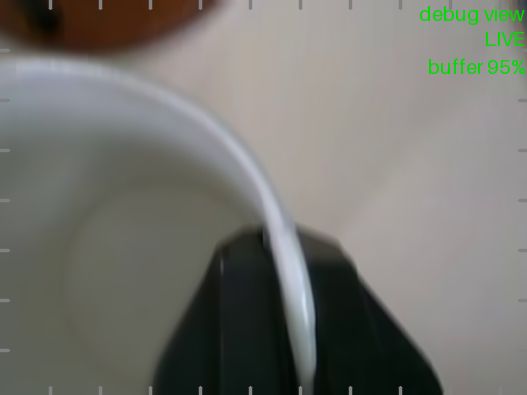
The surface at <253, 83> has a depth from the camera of 6.8 inches.
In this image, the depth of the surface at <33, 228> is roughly 4.9 inches.
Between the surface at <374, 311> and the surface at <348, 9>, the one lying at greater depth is the surface at <348, 9>.
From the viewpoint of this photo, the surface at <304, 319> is 2.6 inches away.
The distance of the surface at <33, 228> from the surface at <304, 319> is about 3.2 inches.
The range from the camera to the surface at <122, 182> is 5.5 inches.
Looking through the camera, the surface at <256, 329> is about 2.6 inches away.
